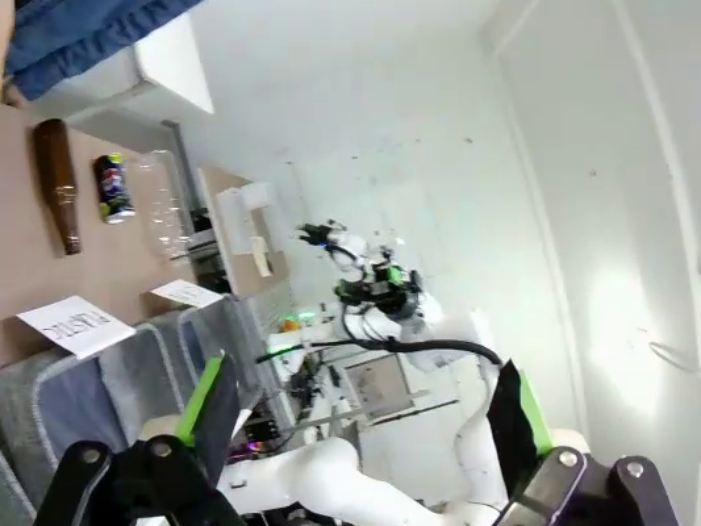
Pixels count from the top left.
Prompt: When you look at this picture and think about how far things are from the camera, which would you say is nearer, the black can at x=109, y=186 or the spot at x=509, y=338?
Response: The black can at x=109, y=186.

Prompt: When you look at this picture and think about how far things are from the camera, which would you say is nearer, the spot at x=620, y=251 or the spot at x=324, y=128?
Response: The spot at x=620, y=251.

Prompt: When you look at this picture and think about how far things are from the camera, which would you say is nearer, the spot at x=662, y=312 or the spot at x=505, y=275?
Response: The spot at x=662, y=312.

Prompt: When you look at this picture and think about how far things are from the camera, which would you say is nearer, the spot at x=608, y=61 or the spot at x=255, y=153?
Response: The spot at x=608, y=61.

